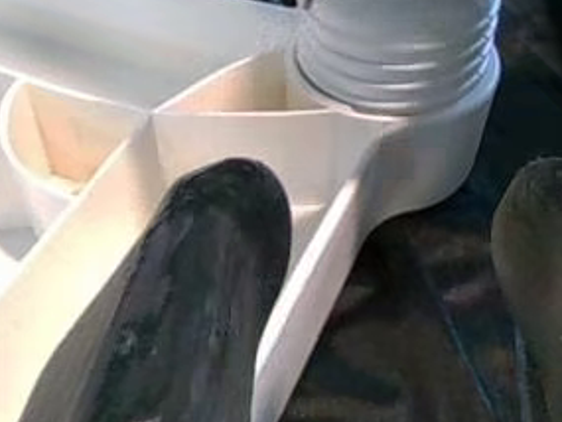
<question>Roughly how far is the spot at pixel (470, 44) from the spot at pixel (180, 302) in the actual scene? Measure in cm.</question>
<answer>12.5</answer>
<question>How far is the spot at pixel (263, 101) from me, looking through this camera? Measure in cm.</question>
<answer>19.2</answer>
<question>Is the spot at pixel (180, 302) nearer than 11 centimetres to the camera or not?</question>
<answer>yes</answer>
